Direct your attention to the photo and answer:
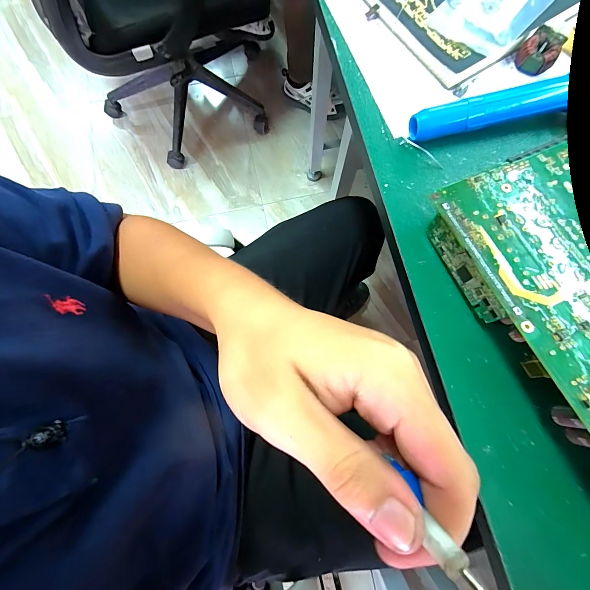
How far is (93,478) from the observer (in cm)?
18.2

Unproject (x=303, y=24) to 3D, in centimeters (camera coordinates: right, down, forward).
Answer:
(2.6, -83.1, 90.2)

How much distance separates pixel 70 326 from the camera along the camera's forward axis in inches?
8.18

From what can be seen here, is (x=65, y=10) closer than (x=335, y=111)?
Yes

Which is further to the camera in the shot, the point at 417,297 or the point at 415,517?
the point at 417,297

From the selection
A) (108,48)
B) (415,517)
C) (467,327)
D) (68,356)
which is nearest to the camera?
(415,517)

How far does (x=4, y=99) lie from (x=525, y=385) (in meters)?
1.997

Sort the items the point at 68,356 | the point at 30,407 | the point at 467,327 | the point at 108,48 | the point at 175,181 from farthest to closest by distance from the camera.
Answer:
the point at 175,181
the point at 108,48
the point at 467,327
the point at 68,356
the point at 30,407

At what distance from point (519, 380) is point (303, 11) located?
1.113m

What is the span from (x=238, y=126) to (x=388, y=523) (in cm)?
134.8

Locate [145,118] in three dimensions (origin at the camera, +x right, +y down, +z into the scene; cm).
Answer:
(-61.7, -72.9, 121.4)

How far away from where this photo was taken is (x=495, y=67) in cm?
29.9

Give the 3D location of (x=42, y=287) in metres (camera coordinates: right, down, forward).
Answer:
(-0.168, -0.005, 0.195)

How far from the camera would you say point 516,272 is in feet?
0.667

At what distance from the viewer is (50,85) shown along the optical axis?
4.287 feet

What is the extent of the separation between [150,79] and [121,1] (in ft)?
1.290

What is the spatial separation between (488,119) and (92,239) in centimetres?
35.5

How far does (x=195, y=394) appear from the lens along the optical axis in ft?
1.042

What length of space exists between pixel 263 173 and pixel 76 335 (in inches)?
41.97

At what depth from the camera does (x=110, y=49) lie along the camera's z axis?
2.384 ft

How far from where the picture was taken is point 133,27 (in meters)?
0.727

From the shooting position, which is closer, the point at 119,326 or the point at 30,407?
the point at 30,407

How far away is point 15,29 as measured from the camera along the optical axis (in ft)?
4.226
